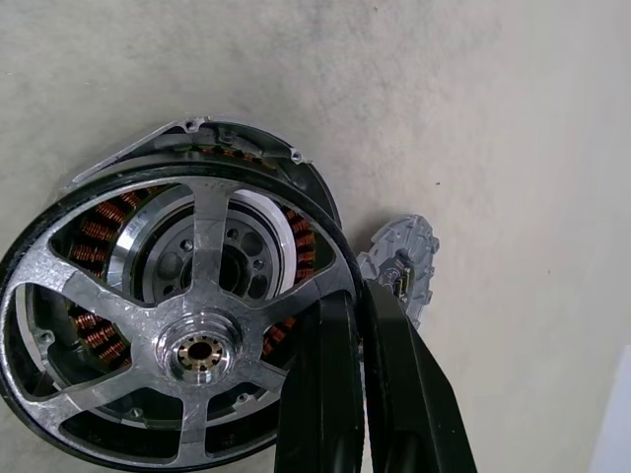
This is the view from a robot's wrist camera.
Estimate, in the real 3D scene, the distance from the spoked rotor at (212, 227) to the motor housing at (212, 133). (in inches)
about 1.6 inches
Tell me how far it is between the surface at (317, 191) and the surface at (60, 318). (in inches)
about 2.8 inches
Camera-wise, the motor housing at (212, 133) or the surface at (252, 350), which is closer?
the surface at (252, 350)
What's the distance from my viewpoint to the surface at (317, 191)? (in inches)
about 4.6 inches
